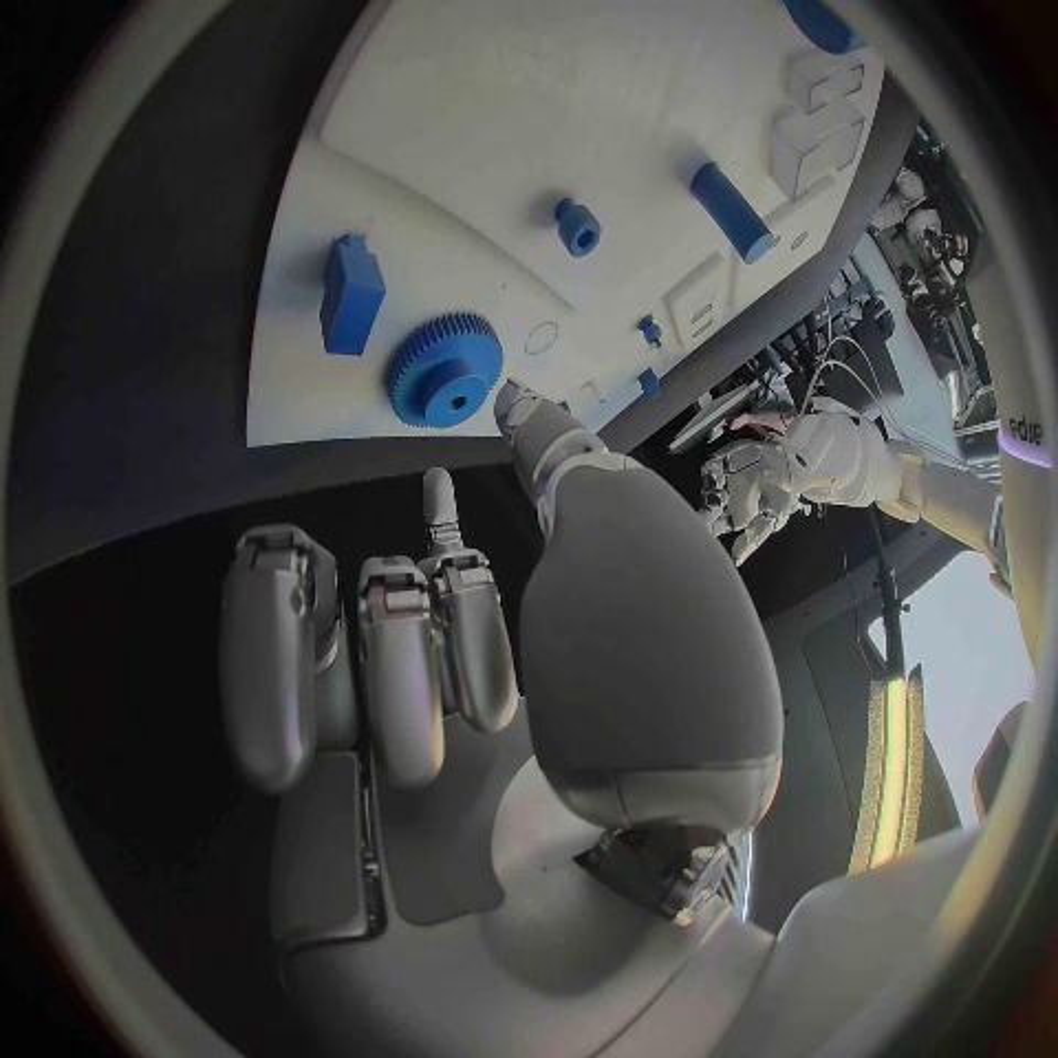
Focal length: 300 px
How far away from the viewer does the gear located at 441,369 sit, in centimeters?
12.4
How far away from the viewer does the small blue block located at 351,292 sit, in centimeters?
6.1
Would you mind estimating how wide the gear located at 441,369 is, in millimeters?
56
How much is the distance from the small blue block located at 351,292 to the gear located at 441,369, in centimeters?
6.4
